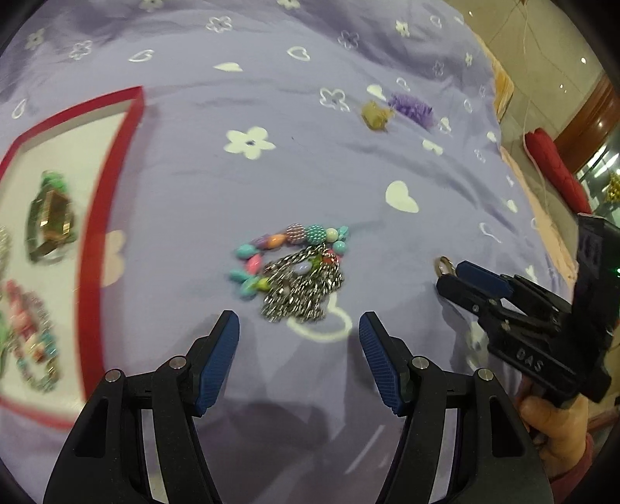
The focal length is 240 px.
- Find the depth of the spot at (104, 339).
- 94 millimetres.
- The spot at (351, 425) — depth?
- 103 millimetres.
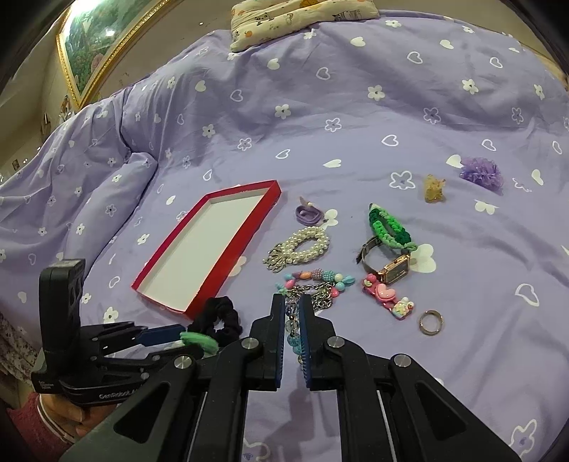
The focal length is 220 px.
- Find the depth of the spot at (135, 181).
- 668 millimetres.
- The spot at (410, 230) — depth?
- 239 millimetres.
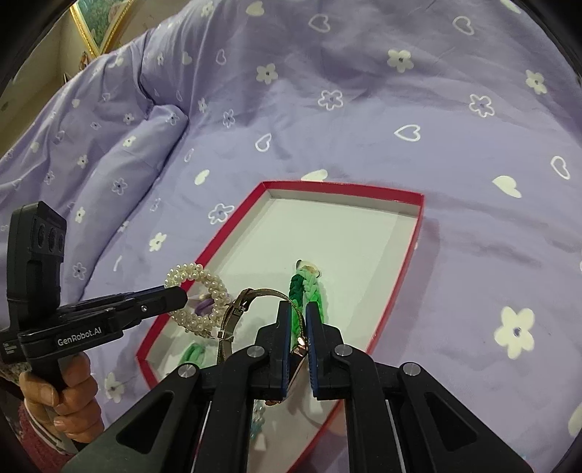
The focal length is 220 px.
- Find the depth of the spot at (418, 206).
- 185 millimetres.
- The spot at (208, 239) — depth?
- 291 millimetres.
